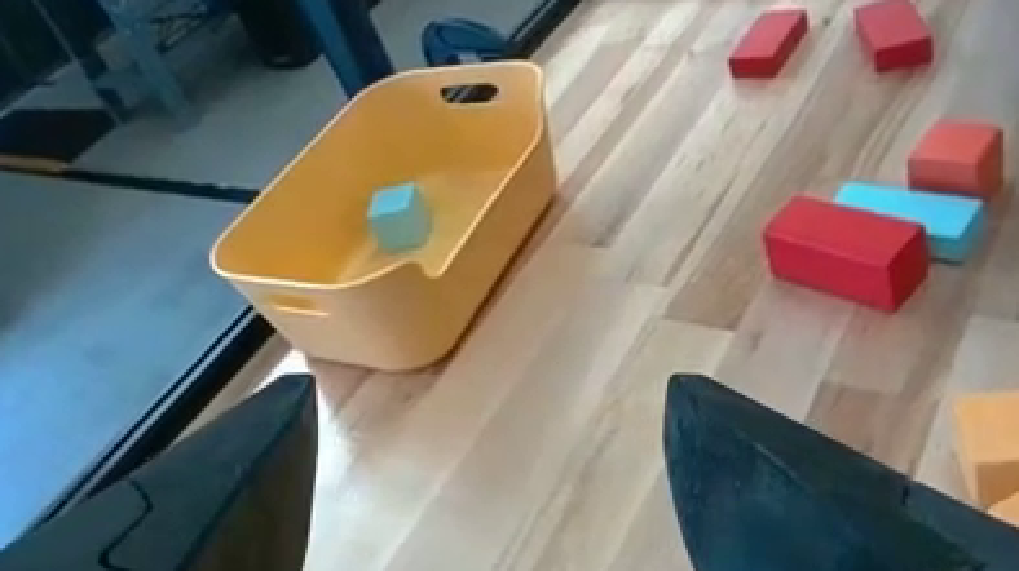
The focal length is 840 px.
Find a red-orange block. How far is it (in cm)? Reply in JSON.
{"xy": [955, 161], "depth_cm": 37.3}
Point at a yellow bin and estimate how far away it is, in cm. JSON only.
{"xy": [371, 306], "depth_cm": 41.4}
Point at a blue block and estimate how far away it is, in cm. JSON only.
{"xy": [950, 213], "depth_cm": 36.6}
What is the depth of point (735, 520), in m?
0.09
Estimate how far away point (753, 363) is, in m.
0.37
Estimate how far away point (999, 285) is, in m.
0.35
